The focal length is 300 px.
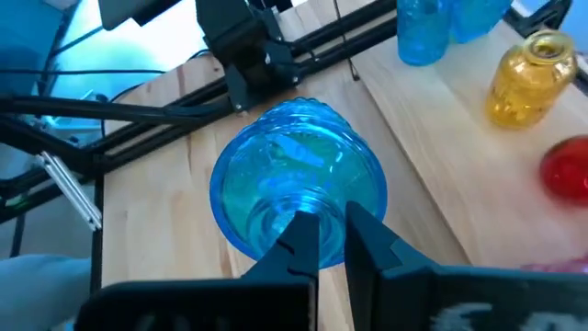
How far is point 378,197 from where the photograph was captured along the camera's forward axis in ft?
0.38

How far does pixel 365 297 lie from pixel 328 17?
1.840 ft

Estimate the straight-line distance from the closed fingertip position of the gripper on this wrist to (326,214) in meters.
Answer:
0.002

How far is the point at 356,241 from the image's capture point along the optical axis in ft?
0.27

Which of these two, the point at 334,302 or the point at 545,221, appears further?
the point at 334,302

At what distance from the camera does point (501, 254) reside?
0.29 metres

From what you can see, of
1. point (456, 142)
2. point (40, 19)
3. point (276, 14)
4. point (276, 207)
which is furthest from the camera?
point (40, 19)

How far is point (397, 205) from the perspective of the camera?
0.38 meters

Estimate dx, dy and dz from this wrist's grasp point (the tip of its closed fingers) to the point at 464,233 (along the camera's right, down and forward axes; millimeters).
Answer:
(160, 53, 200)

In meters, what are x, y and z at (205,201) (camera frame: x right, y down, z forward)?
(-0.152, 0.058, 0.475)

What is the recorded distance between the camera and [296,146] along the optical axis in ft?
0.36

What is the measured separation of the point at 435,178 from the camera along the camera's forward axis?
0.34 metres

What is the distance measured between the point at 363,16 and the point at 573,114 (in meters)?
0.33

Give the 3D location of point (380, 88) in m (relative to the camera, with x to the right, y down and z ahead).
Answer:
(0.110, -0.106, 0.411)

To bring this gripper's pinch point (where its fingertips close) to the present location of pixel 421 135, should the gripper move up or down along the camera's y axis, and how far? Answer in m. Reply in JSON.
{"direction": "up", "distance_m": 0.055}

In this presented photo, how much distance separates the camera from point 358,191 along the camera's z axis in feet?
0.37

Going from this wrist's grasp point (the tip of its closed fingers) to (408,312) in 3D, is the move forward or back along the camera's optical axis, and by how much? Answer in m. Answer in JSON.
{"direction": "back", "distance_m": 0.056}

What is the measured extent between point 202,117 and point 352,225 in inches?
19.24

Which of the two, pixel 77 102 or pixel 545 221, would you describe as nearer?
pixel 545 221

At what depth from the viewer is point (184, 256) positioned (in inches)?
17.59

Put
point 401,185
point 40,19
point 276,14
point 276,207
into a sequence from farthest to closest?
point 40,19, point 276,14, point 401,185, point 276,207

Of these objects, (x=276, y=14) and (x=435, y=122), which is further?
(x=276, y=14)

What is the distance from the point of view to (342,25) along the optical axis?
0.52 metres

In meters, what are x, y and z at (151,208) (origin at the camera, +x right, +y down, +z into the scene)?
(-0.254, 0.072, 0.503)

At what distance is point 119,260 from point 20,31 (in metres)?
2.78

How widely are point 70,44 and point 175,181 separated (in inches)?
104.84

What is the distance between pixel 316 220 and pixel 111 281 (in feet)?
1.69
